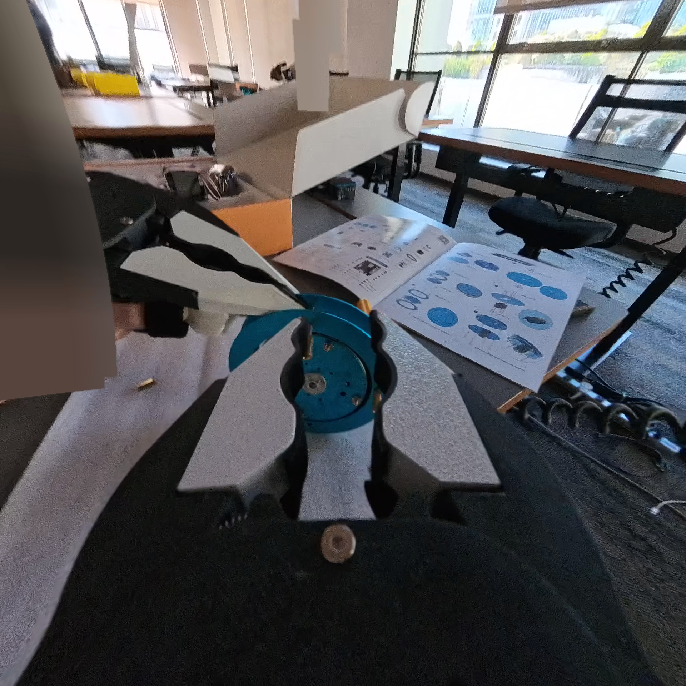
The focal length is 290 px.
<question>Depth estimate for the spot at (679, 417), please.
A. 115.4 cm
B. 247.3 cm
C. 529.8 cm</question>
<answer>A</answer>
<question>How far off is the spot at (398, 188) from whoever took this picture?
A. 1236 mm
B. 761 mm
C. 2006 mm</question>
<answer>C</answer>
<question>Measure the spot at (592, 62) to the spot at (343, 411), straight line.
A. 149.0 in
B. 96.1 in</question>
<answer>A</answer>
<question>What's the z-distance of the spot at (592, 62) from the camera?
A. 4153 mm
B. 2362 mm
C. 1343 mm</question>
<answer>B</answer>
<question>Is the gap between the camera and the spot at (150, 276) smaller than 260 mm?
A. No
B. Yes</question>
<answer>B</answer>
